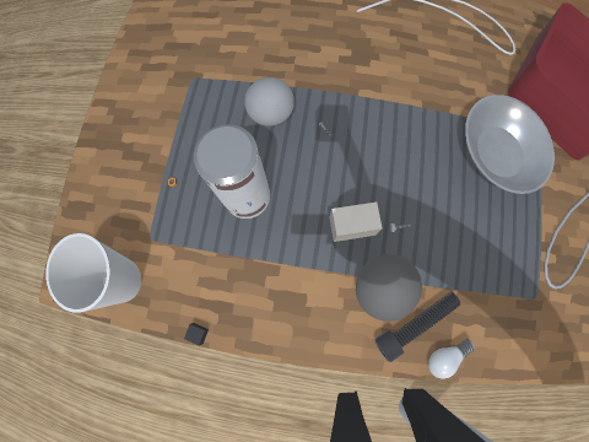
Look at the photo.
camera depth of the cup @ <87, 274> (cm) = 38
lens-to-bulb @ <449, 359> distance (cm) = 36
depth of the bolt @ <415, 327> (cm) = 38
